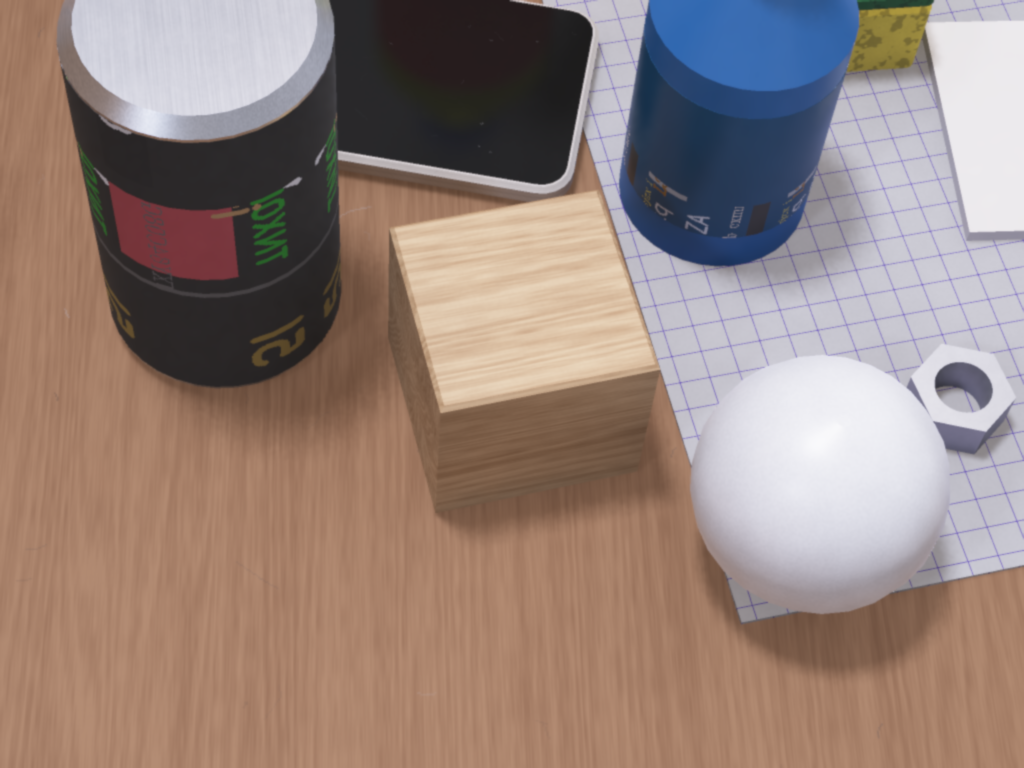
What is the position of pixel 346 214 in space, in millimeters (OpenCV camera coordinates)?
(-49, -50, 621)

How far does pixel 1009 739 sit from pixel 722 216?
6.45 inches

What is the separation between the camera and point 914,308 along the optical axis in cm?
61.4

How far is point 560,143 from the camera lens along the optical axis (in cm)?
62.7

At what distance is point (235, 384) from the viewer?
58.3cm

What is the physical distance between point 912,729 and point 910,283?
0.139 metres

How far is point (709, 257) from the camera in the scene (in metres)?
0.614

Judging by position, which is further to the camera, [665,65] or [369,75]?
[369,75]

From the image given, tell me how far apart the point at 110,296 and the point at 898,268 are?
229mm

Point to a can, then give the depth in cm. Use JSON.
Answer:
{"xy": [210, 177], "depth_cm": 49.9}

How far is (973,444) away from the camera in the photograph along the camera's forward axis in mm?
585

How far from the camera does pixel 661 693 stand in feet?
1.803

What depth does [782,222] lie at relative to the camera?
60.8 cm

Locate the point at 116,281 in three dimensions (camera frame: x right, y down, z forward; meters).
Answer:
(-0.105, -0.027, 0.559)

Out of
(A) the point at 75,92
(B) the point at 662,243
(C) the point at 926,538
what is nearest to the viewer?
(A) the point at 75,92

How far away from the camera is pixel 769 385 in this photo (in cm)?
52.9

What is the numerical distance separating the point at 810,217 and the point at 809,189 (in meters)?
0.018

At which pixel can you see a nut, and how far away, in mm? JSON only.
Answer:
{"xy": [974, 381], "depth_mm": 594}

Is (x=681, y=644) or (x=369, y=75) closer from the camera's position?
(x=681, y=644)
